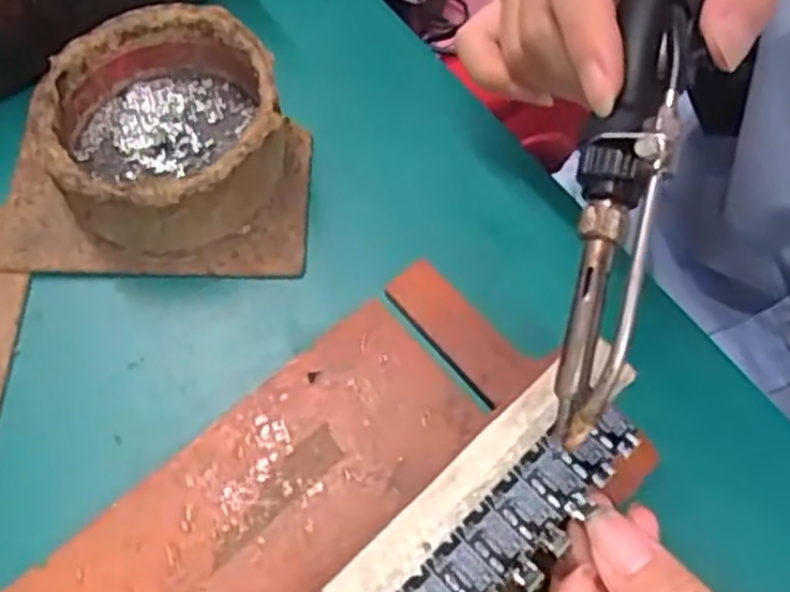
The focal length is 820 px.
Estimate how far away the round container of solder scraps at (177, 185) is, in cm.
29.8
